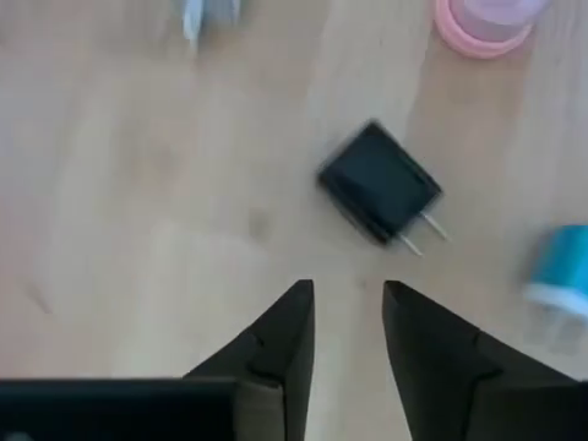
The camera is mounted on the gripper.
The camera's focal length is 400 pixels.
would moving the gripper left put more distance between it and the black plug adapter near (379, 184)? yep
Locate the blue-and-white charger near (582, 272) first; is the black plug adapter near (379, 184) on its left or right side in the image? left
The blue-and-white charger near (582, 272) won't move. To reach it, does the black plug adapter near (379, 184) go up or down in the image? down
If we drive the gripper forward 5 centimetres, do the fingertips stop short of the point where they'd be even with the black plug adapter near (379, 184)? yep
